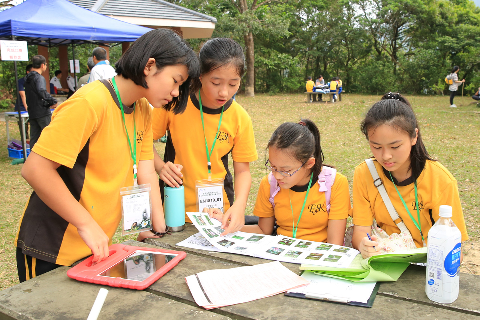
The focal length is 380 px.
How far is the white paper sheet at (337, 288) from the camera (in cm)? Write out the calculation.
Endpoints: (291, 289), (366, 302)
Real size ≈ 27.3 cm
Size in pixels = sqrt((366 - 291)^2 + (302 - 289)^2) = 76 px
Depth = focal length * real size / size in pixels = 380 * 27.3 / 76 = 136.5 cm
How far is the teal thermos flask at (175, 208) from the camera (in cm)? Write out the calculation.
Endpoints: (173, 187), (175, 231)
Real size ≈ 23.5 cm
Size in pixels = sqrt((175 - 173)^2 + (231 - 187)^2) = 44 px
Depth = focal length * real size / size in pixels = 380 * 23.5 / 44 = 203.0 cm
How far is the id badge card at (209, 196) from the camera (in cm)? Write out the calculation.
Endpoints: (222, 177), (222, 212)
Real size ≈ 18.7 cm
Size in pixels = 212 - 177 = 35 px
Depth = focal length * real size / size in pixels = 380 * 18.7 / 35 = 203.0 cm
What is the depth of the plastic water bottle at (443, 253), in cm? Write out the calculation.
Endpoints: (446, 205), (442, 303)
Real size ≈ 32.0 cm
Size in pixels = sqrt((446 - 442)^2 + (303 - 205)^2) = 98 px
Depth = focal length * real size / size in pixels = 380 * 32.0 / 98 = 124.1 cm
